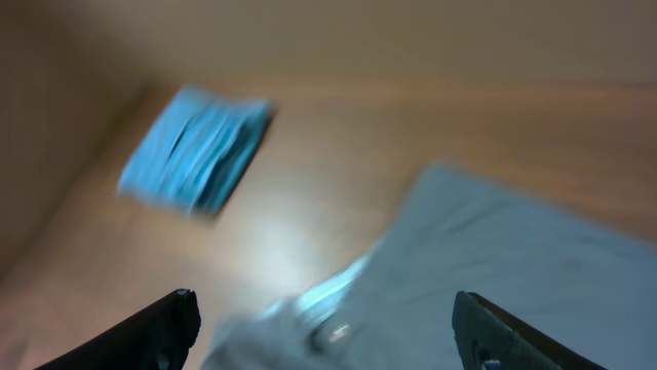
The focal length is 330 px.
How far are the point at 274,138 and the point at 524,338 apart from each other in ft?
1.902

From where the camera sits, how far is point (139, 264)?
571 millimetres

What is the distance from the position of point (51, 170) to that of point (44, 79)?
19.1cm

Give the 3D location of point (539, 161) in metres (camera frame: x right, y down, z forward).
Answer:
(0.276, -0.029, 0.427)

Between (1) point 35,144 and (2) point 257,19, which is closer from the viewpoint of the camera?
(2) point 257,19

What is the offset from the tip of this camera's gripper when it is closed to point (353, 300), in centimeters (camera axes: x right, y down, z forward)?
(3.6, 11.1, 32.2)

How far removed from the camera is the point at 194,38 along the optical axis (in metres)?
0.631

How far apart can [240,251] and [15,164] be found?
1.775 feet

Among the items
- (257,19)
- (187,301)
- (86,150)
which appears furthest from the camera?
(86,150)

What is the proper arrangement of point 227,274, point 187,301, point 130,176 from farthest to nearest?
point 130,176
point 227,274
point 187,301

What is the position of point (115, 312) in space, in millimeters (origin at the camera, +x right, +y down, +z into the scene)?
(-340, 208, 534)

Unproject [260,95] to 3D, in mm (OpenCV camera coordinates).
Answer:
(-137, -187, 699)

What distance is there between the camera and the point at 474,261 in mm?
392

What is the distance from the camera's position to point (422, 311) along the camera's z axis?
38.3 centimetres

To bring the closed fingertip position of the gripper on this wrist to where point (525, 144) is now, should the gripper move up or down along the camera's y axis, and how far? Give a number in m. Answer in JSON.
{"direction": "up", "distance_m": 0.089}

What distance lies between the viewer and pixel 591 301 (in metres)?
0.335

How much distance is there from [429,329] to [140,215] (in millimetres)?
550

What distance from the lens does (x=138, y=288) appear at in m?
0.545

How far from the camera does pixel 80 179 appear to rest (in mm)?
772

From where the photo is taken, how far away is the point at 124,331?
0.216 feet

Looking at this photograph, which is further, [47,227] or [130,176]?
[47,227]

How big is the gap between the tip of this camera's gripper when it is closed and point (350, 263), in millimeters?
357

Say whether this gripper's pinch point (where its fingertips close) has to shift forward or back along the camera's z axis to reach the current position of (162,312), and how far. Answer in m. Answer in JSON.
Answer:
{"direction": "back", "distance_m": 0.018}

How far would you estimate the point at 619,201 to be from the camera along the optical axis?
0.372 meters

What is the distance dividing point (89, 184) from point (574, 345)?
89.9 centimetres

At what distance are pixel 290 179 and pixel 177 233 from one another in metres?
0.222

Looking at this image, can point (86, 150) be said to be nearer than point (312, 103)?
No
